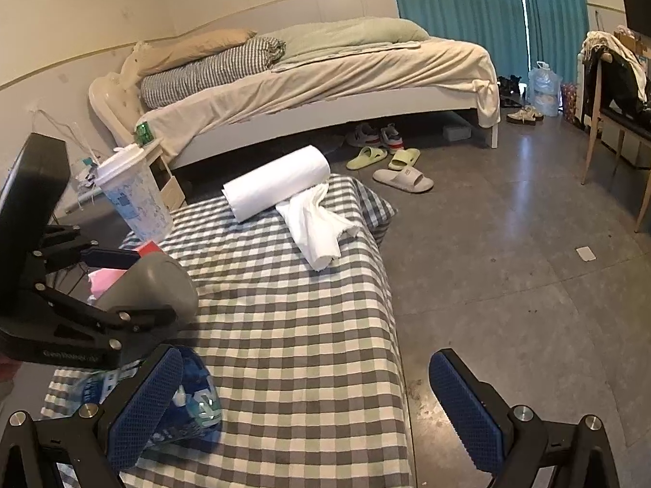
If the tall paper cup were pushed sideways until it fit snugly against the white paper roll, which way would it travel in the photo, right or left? right
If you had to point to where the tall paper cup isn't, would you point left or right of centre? right
